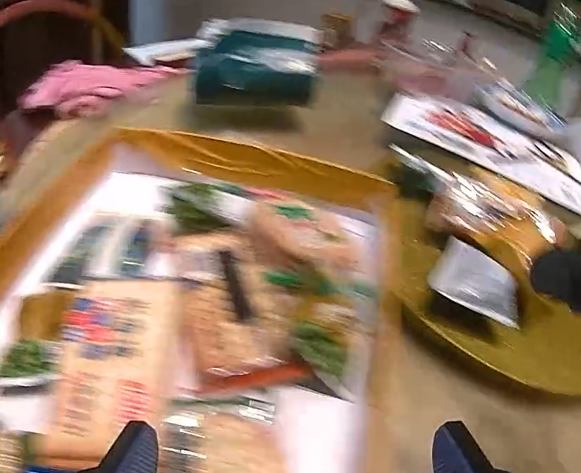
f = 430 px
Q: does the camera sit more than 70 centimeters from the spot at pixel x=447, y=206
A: No.
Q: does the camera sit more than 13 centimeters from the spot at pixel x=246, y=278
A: Yes.
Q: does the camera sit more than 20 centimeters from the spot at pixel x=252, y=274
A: Yes.
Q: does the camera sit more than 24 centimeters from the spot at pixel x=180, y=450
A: No.
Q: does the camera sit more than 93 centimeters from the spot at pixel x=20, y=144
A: No.
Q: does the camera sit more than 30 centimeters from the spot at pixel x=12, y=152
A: Yes.
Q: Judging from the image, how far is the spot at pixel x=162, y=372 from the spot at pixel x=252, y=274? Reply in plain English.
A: The distance is about 8.9 centimeters.
